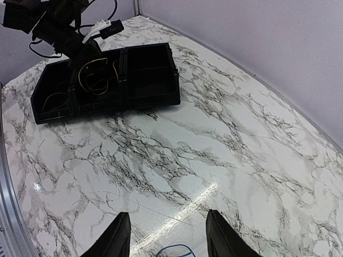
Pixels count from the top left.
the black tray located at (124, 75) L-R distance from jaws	93 mm to the left
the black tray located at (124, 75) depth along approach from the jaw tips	338 mm
